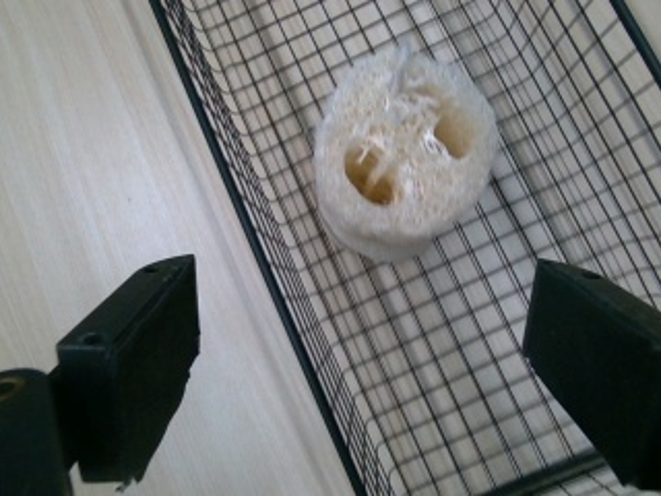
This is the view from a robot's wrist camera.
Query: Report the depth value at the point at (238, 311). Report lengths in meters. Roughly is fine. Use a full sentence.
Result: The estimated depth of the point at (238, 311) from the camera is 0.23 m.
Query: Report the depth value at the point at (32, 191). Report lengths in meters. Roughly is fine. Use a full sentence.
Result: The estimated depth of the point at (32, 191) from the camera is 0.25 m.
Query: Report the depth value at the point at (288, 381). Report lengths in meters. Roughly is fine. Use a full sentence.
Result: The estimated depth of the point at (288, 381) from the camera is 0.23 m.
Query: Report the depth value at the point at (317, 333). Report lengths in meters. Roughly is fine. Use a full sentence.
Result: The estimated depth of the point at (317, 333) from the camera is 0.23 m.
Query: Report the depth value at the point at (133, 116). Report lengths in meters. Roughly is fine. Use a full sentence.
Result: The estimated depth of the point at (133, 116) from the camera is 0.25 m.
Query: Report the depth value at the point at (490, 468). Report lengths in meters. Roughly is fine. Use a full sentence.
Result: The estimated depth of the point at (490, 468) from the camera is 0.22 m.
